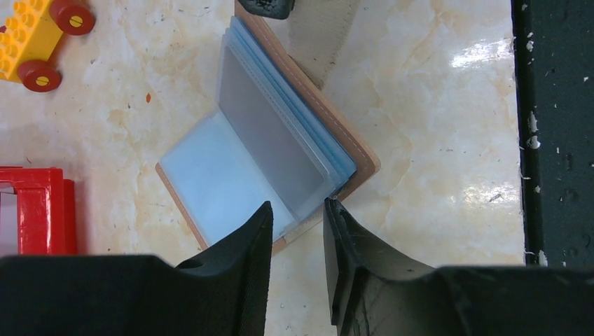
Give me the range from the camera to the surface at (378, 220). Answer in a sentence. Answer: As far as I can tell, the surface at (378, 220) is 172 millimeters from the camera.
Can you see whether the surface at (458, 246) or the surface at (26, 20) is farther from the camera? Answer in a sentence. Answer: Of the surface at (458, 246) and the surface at (26, 20), the camera is farther from the surface at (26, 20).
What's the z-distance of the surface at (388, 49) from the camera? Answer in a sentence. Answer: From the viewpoint of this photo, the surface at (388, 49) is 168 millimeters away.
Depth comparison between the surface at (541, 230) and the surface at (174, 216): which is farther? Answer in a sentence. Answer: For the surface at (541, 230) versus the surface at (174, 216), the deeper object is the surface at (174, 216).
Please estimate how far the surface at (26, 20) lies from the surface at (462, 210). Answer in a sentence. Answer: The real-world distance between the surface at (26, 20) and the surface at (462, 210) is approximately 346 millimeters.
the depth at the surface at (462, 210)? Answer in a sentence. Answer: The distance from the camera to the surface at (462, 210) comes out to 156 millimeters.
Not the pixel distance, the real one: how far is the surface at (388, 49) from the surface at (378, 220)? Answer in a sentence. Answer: Going straight from the surface at (388, 49) to the surface at (378, 220) covers 96 millimeters.
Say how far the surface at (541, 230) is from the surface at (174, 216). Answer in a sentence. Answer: The actual distance between the surface at (541, 230) and the surface at (174, 216) is close to 227 millimeters.
